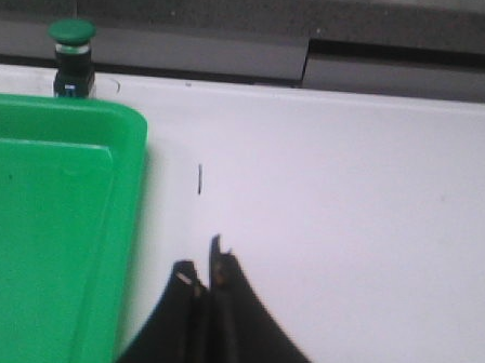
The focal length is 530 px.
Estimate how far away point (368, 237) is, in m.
0.363
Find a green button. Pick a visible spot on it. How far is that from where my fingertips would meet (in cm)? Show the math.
Where the fingertips would meet: at (210, 299), depth ≈ 11.7 cm
Green button: at (71, 31), depth ≈ 42.1 cm
Ahead = object depth - fingertip depth = 42.1 - 11.7 = 30.4 cm
Right of the fingertips ≈ -10.1 cm
Down from the fingertips ≈ -12.8 cm
Straight-line distance = √(ahead² + right² + down²) = √(30.4² + (-10.1)² + (-12.8)²) = 34.5 cm
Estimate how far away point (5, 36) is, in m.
0.526
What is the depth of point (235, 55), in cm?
53.5
